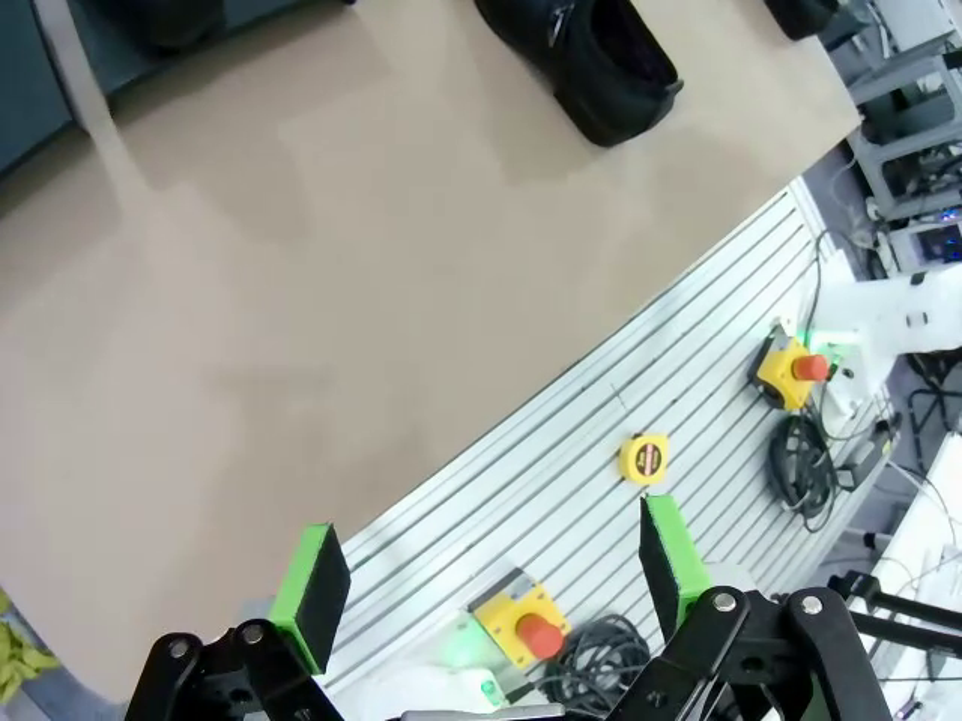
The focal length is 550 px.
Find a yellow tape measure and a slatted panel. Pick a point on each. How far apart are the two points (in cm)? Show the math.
Yellow tape measure: pixel (645, 458), depth ≈ 62.2 cm
Slatted panel: pixel (602, 436), depth ≈ 62.7 cm
Offset across the image ≈ 6.0 cm
Depth offset = 62.7 - 62.2 = 0.5 cm
Distance = √(offset across the image² + depth offset²) = √(6.0² + 0.5²) = 6.0 cm
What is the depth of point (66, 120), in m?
0.26
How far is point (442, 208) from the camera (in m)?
0.42
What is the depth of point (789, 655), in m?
0.08
